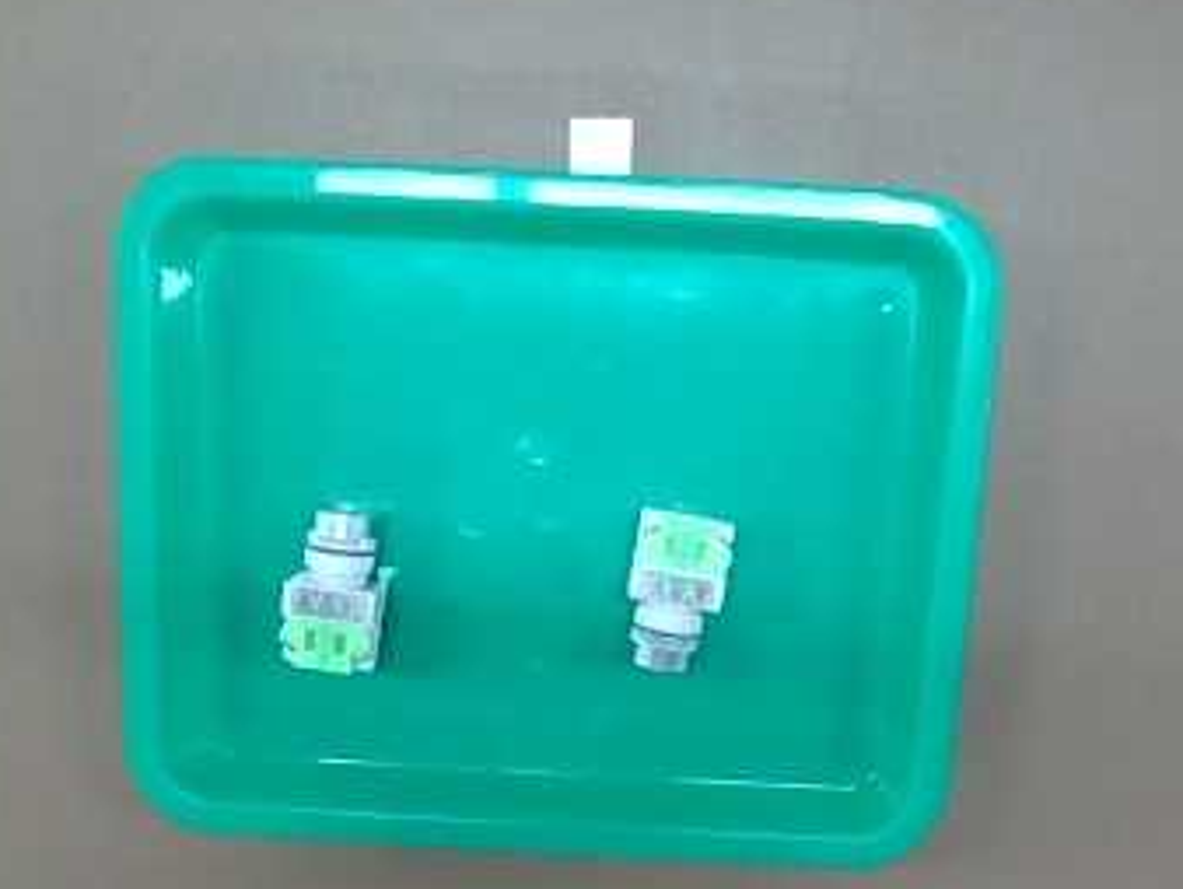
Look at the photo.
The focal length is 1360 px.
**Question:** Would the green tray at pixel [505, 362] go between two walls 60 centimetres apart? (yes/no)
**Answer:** Yes

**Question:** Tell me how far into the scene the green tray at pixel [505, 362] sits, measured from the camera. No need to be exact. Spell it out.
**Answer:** Fifty-four centimetres

